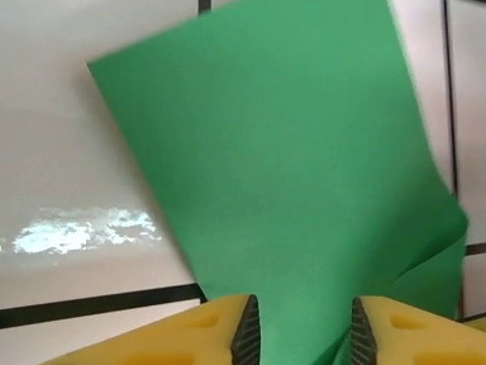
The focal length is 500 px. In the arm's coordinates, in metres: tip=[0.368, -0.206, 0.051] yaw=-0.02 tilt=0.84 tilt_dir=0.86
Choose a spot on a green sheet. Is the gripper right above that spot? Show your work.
Green sheet: at (266, 114)
Spot straight below the gripper: (209, 289)
Gap right in the picture: about 0.015 m
Gap up in the picture: about 0.047 m
Picture right, in the arm's axes = (cos(yaw), sin(yaw)) = (cos(-0.02), sin(-0.02)) = (1.000, -0.020)
Picture up, in the arm's axes = (-sin(yaw), cos(yaw)) = (0.020, 1.000)
Move = gap right * picture right + gap up * picture up = 0.015 * (1.000, -0.020) + 0.047 * (0.020, 1.000) = (0.016, 0.047) m
Goal = tip + move = (0.368, -0.206) + (0.016, 0.047) = (0.384, -0.159) m
Distance to move = sqrt(0.016^2 + 0.047^2) = 0.050 m
Lined up (within 0.02 m)? 0.050 >= 0.02, so no
